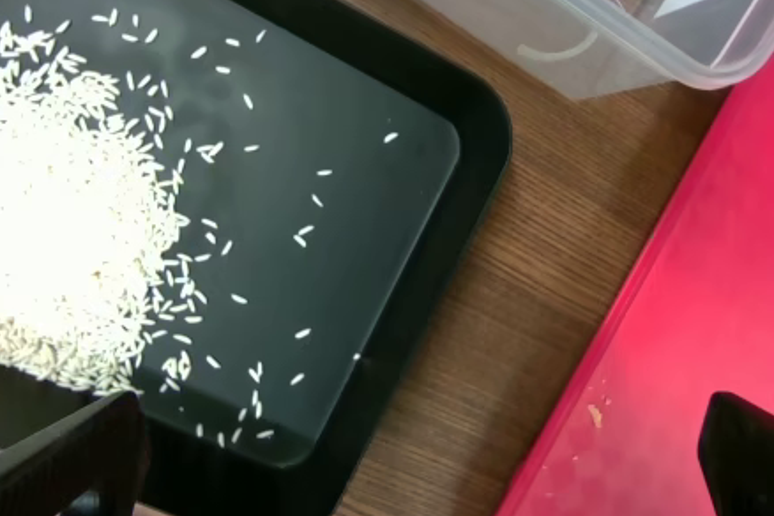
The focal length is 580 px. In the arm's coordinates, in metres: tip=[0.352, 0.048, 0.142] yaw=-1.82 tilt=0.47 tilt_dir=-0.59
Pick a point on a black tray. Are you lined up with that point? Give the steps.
Black tray: pixel (354, 288)
Going straight down, the gripper lands at: (367, 293)
Error right in the image ~ -0.006 m
Error up in the image ~ 0.003 m
Image right, in the arm's axes = (cos(yaw), sin(yaw)) = (cos(-1.82), sin(-1.82)) = (-0.247, -0.969)
Image up, in the arm's axes = (-sin(yaw), cos(yaw)) = (0.969, -0.247)
Move = error right * image right + error up * image up = -0.006 * (-0.247, -0.969) + 0.003 * (0.969, -0.247) = (0.004, 0.005) m
New position = tip + move = (0.352, 0.048) + (0.004, 0.005) = (0.356, 0.053) m
Length of the move = sqrt(0.004**2 + 0.005**2) = 0.006 m
Lined up (within 0.02 m)? 0.006 < 0.02, so yes
